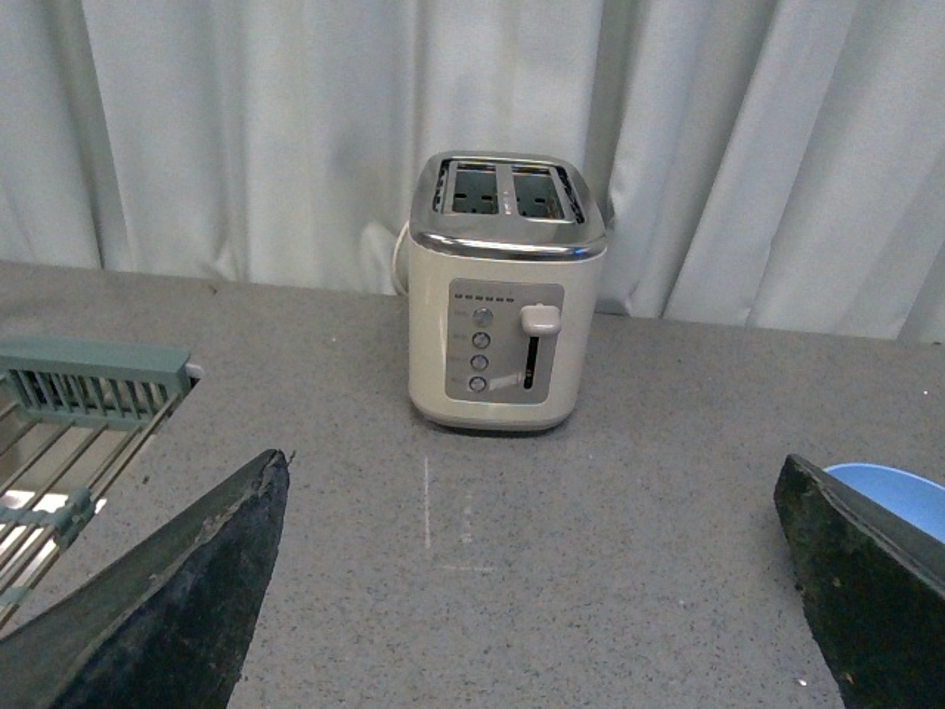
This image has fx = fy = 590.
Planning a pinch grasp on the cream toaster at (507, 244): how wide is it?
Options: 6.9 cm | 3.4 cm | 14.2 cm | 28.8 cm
14.2 cm
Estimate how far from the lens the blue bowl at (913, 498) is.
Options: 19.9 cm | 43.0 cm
43.0 cm
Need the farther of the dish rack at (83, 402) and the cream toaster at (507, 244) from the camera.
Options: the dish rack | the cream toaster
the dish rack
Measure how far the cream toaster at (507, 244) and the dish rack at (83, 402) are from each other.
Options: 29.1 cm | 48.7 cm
48.7 cm
